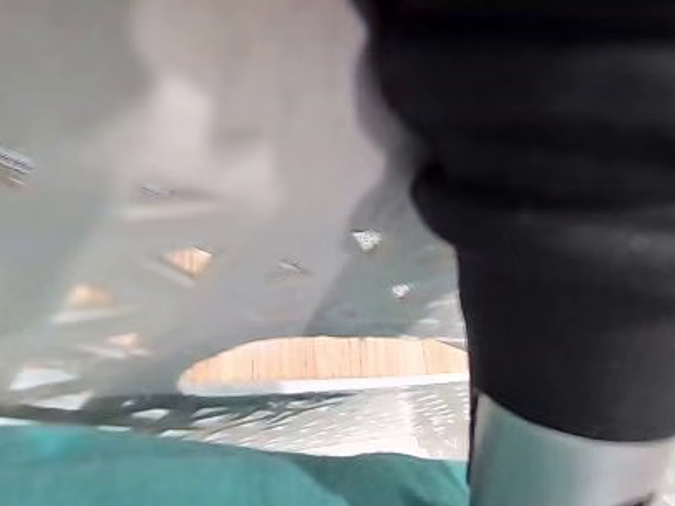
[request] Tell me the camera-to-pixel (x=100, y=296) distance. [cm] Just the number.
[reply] 8.5
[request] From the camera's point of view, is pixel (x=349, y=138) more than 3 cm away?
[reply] yes
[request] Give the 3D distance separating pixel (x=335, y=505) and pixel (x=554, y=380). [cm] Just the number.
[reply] 4.1
